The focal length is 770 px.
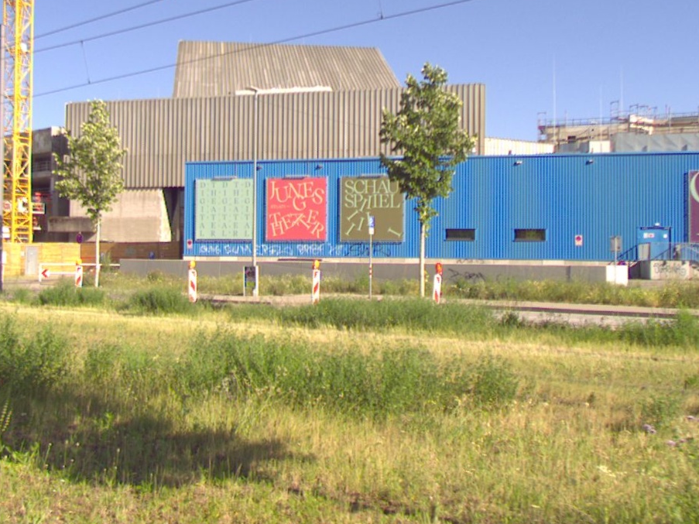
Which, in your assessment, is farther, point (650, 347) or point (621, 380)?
point (650, 347)

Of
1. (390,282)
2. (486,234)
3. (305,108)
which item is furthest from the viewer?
(305,108)

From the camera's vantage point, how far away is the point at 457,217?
52082 millimetres

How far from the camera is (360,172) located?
5311cm

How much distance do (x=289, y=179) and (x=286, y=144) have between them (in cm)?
2107

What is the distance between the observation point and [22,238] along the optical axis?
2837 inches

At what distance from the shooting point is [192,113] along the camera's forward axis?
7559 centimetres

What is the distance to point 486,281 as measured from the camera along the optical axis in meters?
32.8

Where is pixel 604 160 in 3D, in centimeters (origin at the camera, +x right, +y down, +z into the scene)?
(1591, -629, 5066)

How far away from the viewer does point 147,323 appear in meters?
16.5

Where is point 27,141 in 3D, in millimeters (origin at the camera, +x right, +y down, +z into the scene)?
(-31571, -11475, 72520)

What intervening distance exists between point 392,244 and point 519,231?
813 cm

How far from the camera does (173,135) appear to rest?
2987 inches

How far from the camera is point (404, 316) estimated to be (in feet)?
50.0

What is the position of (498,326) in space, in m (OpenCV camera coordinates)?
(2.64, 1.12, 14.36)

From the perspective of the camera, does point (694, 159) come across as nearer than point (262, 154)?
Yes

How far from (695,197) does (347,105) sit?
1312 inches

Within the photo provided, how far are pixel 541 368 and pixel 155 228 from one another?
69.8 metres

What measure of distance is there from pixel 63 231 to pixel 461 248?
44.5 meters

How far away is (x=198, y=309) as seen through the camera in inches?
733

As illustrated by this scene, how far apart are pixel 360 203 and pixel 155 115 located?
107 feet

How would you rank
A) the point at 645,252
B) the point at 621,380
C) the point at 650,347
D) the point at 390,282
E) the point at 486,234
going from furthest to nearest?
the point at 486,234 > the point at 645,252 > the point at 390,282 > the point at 650,347 > the point at 621,380

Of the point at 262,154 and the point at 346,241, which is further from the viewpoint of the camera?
the point at 262,154
